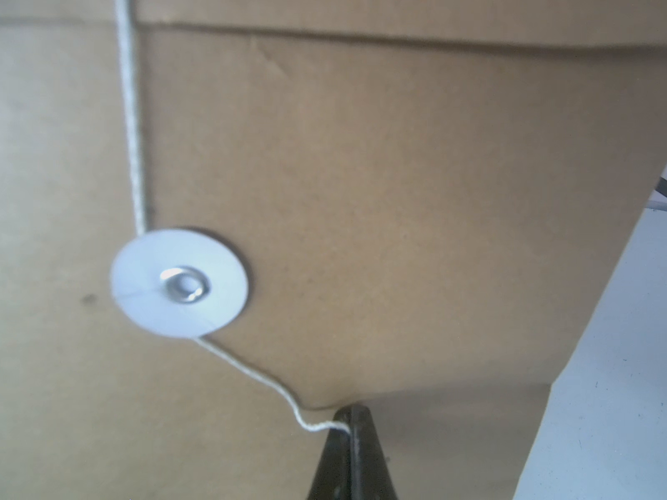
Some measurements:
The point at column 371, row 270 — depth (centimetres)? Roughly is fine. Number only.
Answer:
7
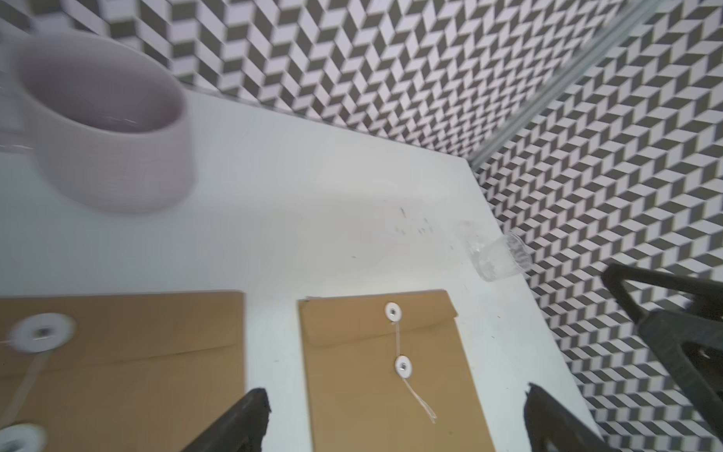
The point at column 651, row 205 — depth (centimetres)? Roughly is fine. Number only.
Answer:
45
